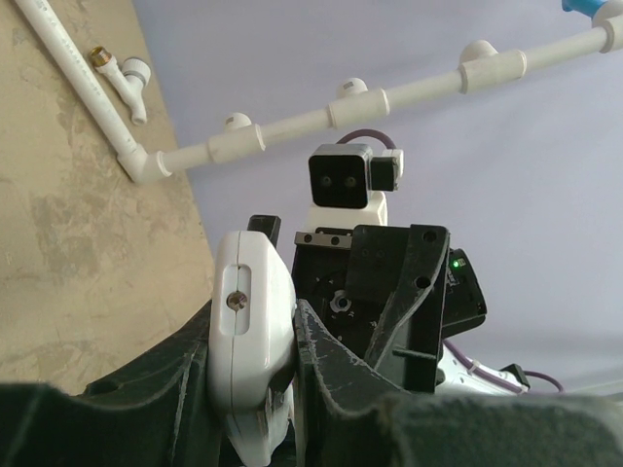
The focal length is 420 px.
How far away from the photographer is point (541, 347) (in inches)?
31.50

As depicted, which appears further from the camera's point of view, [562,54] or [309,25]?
[309,25]

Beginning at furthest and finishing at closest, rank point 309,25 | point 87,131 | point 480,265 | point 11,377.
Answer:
1. point 480,265
2. point 309,25
3. point 87,131
4. point 11,377

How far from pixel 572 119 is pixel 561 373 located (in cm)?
46.2

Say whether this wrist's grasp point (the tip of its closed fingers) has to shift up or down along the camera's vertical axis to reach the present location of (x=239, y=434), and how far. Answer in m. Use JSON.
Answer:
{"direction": "down", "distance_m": 0.027}

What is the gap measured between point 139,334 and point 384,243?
310 millimetres

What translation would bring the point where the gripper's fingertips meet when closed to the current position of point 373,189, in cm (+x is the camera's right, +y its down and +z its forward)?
(6.2, -5.7, 15.9)

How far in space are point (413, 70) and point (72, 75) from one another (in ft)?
1.76

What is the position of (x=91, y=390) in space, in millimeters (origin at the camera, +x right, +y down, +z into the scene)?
(-37, 27, 68)

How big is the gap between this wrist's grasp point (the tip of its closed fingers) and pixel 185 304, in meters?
0.46

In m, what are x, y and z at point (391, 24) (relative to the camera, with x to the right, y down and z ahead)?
(0.136, -0.356, 0.722)

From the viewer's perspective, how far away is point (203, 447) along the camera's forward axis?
93 millimetres

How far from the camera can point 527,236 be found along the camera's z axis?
0.77 meters

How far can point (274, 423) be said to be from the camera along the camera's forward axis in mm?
112

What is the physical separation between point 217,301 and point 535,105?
30.62 inches

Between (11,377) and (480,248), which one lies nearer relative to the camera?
(11,377)

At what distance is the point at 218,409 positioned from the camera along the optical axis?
96 millimetres

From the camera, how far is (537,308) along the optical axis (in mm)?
787

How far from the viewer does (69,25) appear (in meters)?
0.47

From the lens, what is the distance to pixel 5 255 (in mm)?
298

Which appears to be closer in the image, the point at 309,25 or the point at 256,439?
the point at 256,439

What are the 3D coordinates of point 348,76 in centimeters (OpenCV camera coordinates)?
(6.2, -27.4, 73.7)

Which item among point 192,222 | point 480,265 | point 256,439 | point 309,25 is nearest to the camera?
point 256,439

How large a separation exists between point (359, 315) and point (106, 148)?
376mm

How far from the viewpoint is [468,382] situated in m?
0.43

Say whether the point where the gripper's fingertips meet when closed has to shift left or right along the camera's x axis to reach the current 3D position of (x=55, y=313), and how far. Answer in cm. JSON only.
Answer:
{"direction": "left", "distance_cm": 19.6}

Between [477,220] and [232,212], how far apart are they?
1.463 feet
